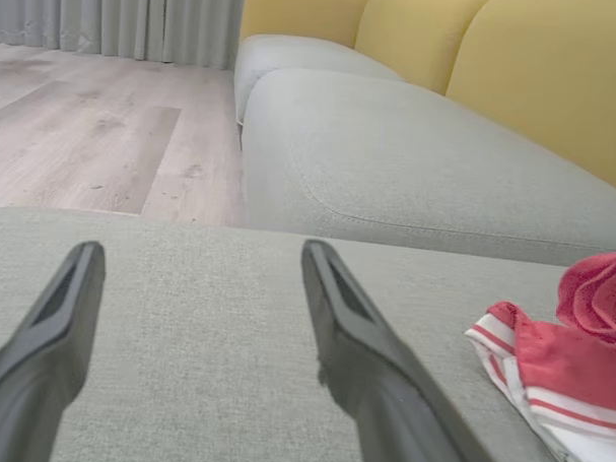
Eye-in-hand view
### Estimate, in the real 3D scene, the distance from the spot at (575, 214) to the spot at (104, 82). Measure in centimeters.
Estimated: 249.3cm.

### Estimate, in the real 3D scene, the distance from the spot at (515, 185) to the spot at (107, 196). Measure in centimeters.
Estimated: 98.9cm.

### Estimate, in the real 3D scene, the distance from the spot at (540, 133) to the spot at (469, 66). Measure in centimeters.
Estimated: 45.3cm.

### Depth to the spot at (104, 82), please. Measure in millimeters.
The depth is 2569mm.

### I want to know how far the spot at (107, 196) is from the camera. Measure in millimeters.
Estimated at 1288mm.

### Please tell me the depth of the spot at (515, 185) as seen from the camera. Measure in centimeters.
74.4cm or so.

